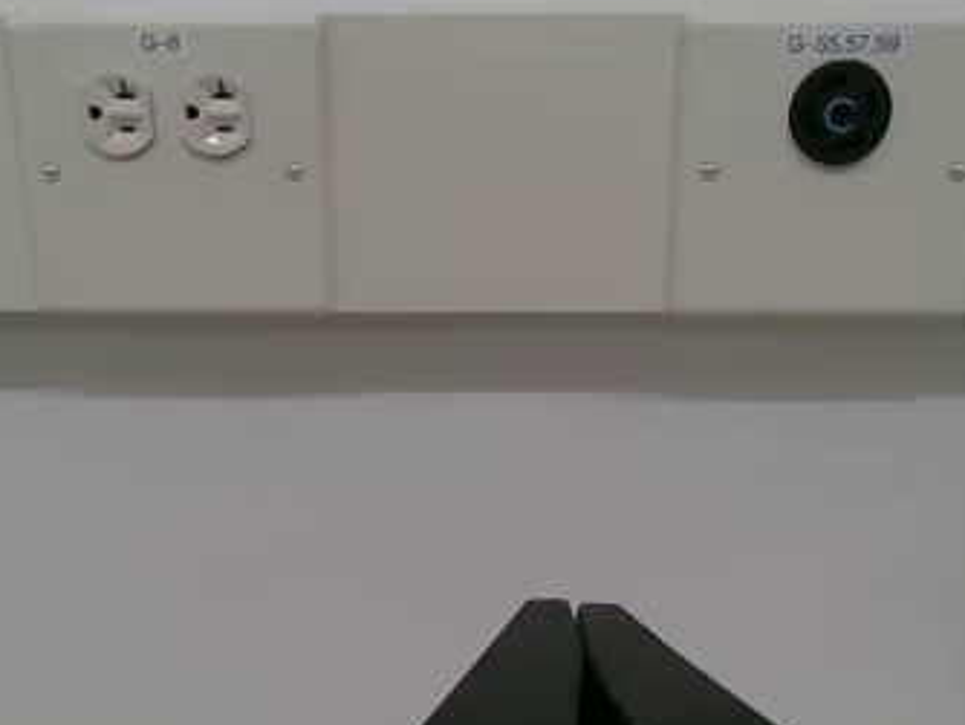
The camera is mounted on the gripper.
In the camera image, which way should you not move to go from the black round socket toward the double outlet, left or right?
right
For the double outlet to have a larger x coordinate than the black round socket, which way must the x-axis increase across the image: right or left?
left
